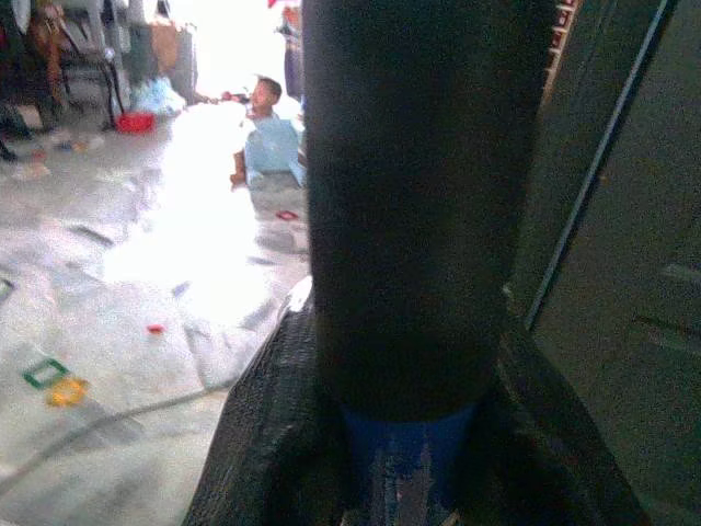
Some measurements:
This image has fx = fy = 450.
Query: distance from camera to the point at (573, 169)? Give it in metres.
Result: Approximately 0.508 metres
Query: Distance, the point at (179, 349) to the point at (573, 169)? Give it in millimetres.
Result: Approximately 1035 millimetres
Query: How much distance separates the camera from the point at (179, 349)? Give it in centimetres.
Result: Approximately 117.9 centimetres
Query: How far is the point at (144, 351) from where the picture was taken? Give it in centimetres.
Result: Approximately 115.8 centimetres
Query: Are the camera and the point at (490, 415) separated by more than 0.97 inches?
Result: Yes
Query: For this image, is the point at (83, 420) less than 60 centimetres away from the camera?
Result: No
